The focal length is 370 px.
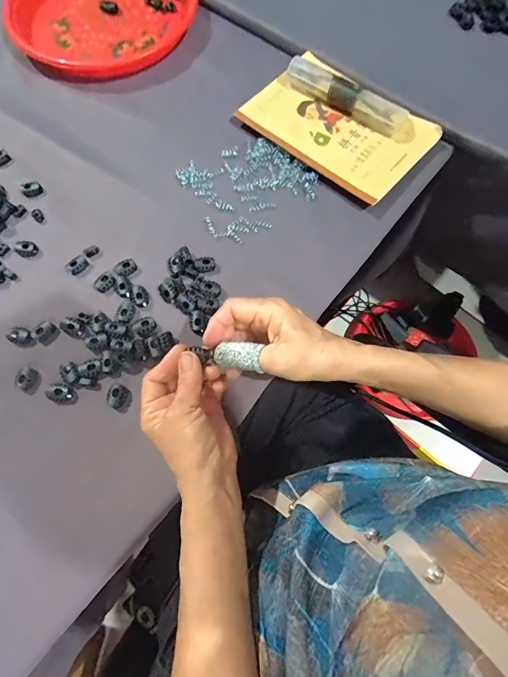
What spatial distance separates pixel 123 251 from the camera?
40.9 cm

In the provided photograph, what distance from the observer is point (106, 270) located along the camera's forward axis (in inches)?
15.55

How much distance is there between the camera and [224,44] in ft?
1.710

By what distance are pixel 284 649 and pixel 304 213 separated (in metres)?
0.395

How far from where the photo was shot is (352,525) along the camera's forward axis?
0.296 m

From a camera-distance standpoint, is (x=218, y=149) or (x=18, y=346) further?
(x=218, y=149)

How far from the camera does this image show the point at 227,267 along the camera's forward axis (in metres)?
0.403

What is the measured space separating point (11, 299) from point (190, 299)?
0.187 m

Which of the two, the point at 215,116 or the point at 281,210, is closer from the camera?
the point at 281,210

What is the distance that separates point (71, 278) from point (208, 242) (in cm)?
15.0

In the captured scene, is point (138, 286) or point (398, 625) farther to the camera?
point (138, 286)

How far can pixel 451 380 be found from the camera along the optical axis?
31.8 centimetres

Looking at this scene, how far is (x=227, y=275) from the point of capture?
1.313ft

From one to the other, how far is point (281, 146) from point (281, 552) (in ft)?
1.393

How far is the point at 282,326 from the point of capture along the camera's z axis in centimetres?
29.9

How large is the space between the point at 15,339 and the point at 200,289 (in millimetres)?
189

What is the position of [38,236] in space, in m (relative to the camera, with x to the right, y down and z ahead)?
(-0.240, -0.113, 0.414)

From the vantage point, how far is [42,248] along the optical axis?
409 mm

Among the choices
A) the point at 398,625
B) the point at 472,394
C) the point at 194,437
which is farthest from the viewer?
the point at 472,394

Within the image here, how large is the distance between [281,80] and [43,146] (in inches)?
12.08

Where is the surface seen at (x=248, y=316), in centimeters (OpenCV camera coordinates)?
(-0.5, -1.8, 30.6)

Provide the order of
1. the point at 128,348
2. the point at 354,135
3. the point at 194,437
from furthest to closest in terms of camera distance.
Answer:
the point at 354,135 > the point at 128,348 > the point at 194,437

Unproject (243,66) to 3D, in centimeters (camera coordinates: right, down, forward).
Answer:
(-1.4, -36.7, 50.3)
